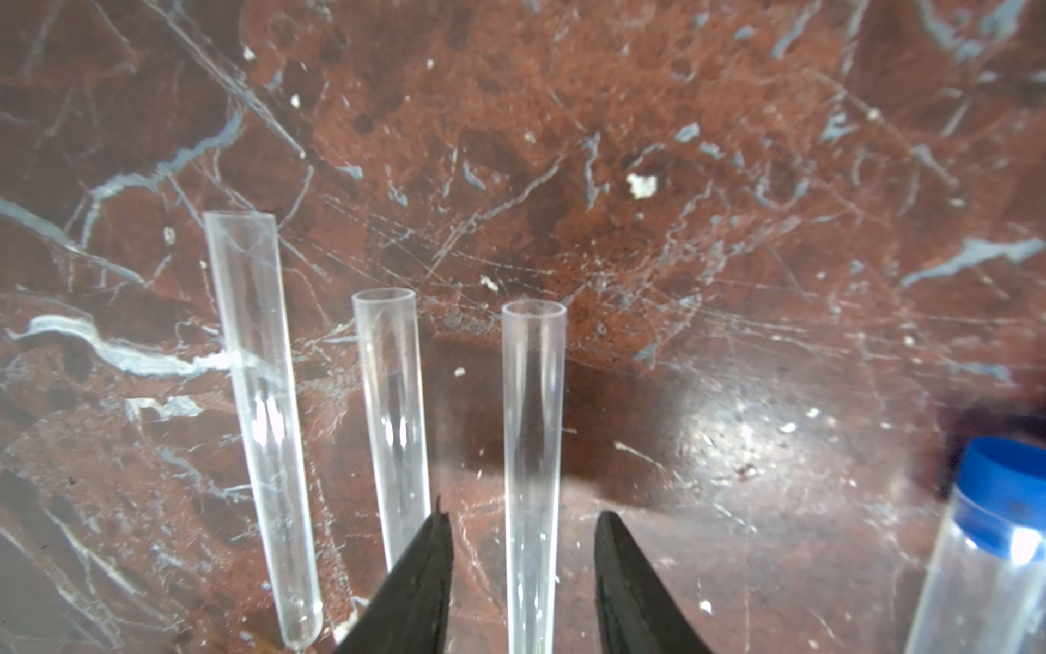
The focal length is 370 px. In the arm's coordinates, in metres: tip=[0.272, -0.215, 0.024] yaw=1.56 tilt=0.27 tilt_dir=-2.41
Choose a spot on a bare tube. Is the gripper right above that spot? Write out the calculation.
Bare tube: at (533, 408)
Spot straight below the gripper: (530, 491)
Error right in the picture ≈ 0.002 m
Error up in the picture ≈ 0.027 m
Picture right, in the arm's axes = (cos(yaw), sin(yaw)) = (cos(1.56), sin(1.56)) = (0.011, 1.000)
Picture up, in the arm's axes = (-sin(yaw), cos(yaw)) = (-1.000, 0.011)
Move = error right * picture right + error up * picture up = 0.002 * (0.011, 1.000) + 0.027 * (-1.000, 0.011) = (-0.027, 0.002) m
Goal = tip + move = (0.272, -0.215) + (-0.027, 0.002) = (0.245, -0.213) m
Distance to move = sqrt((-0.027)^2 + 0.002^2) = 0.027 m
Lined up (within 0.02 m)? 0.027 >= 0.02, so no
